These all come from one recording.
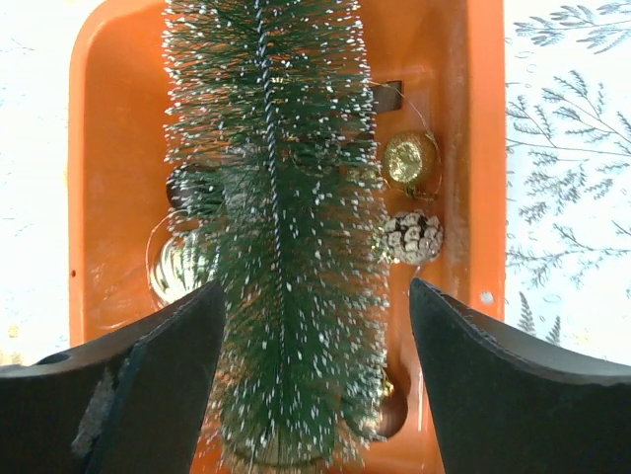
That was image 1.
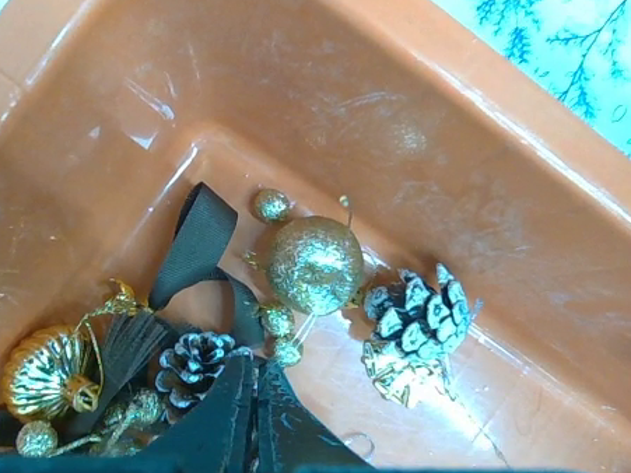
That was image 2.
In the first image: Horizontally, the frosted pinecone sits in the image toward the right.
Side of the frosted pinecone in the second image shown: right.
